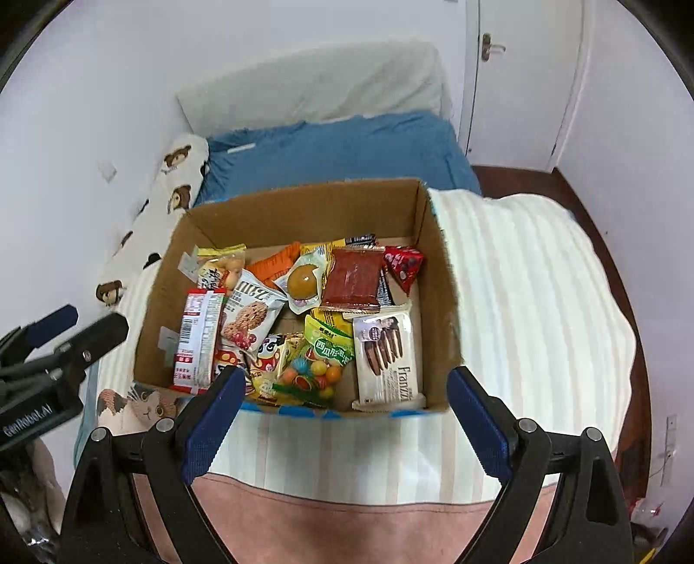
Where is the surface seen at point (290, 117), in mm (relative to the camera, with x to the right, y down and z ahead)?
(-303, -1041, 1312)

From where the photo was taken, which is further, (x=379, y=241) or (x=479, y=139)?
(x=479, y=139)

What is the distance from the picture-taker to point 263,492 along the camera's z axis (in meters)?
0.260

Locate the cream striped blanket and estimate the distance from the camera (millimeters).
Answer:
(520, 303), 290 millimeters

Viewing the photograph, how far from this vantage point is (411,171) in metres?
0.976

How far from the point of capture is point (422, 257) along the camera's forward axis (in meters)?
0.302

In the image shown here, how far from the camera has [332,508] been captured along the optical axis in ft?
0.796

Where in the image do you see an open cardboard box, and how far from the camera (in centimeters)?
(433, 277), 27.8 centimeters

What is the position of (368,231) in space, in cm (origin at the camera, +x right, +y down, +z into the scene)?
(3.6, -8.8, 36.4)

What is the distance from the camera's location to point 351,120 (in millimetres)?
1244

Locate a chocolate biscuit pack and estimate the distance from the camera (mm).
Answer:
(387, 355), 271 mm

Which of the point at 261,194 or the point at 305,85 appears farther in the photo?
the point at 305,85

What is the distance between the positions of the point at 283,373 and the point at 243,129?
5.228 ft

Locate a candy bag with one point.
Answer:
[316, 369]

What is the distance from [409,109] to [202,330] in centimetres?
157.1

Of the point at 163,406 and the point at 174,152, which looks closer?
the point at 163,406

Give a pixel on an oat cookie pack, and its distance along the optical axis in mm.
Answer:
[251, 314], 298 mm

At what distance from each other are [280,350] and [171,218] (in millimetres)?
1062

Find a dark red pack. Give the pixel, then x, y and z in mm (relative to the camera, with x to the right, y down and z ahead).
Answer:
(356, 280), at (16, -16, 298)

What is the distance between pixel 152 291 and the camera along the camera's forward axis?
28.0cm

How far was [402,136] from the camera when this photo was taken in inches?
43.37

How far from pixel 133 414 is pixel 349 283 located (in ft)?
1.304

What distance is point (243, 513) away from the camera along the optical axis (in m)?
0.251
